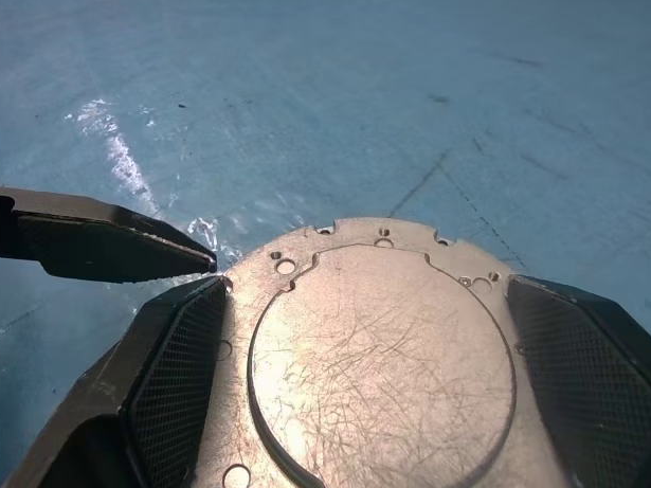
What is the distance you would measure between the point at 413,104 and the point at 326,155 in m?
0.066

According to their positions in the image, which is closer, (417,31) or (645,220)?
(645,220)

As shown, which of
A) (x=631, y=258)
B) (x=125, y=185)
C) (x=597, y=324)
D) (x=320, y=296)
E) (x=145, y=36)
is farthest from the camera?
(x=145, y=36)

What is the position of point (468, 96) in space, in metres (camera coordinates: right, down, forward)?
(0.083, -0.086, 0.244)

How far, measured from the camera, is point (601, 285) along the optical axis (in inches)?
6.42

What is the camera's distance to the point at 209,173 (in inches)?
8.17

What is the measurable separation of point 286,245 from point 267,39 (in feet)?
0.752

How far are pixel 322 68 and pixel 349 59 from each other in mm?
21

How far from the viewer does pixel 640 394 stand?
63 millimetres

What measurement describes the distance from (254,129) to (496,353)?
0.589ft

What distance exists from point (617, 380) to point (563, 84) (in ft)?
0.782

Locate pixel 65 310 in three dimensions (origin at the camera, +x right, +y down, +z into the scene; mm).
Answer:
(-101, 26, 158)

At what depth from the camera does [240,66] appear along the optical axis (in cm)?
26.8

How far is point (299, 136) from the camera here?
0.225 metres

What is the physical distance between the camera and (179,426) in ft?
0.238

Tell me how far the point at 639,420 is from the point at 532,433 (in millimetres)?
23

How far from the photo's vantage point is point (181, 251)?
0.390ft

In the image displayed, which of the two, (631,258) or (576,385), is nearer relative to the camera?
(576,385)

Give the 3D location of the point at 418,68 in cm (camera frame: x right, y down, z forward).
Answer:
(5.9, -11.2, 26.5)

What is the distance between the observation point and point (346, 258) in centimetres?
10.8

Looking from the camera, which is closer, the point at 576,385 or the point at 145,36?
the point at 576,385

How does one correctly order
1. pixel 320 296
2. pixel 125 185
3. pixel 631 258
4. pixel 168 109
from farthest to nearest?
pixel 168 109 > pixel 125 185 > pixel 631 258 > pixel 320 296

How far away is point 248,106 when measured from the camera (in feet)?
0.791
